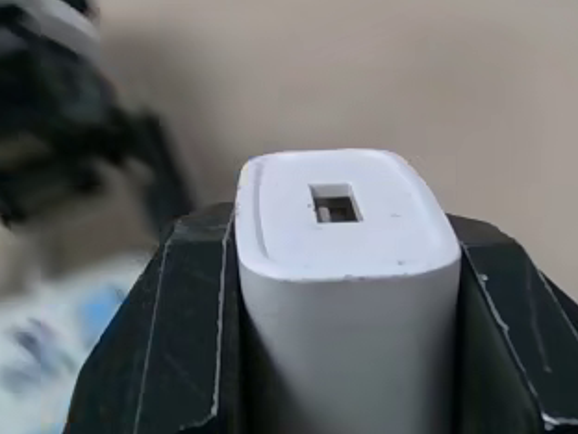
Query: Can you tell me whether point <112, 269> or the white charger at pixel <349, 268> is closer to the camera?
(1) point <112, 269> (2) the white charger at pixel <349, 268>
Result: 2
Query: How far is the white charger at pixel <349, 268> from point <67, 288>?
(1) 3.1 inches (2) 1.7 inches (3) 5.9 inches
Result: 3
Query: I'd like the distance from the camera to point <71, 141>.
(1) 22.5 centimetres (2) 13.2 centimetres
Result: 1
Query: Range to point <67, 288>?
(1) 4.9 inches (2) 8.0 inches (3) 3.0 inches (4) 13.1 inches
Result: 2
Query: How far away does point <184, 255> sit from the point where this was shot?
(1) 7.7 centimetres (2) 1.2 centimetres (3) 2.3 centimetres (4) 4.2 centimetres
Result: 1
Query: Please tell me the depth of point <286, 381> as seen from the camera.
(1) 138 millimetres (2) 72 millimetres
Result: 2
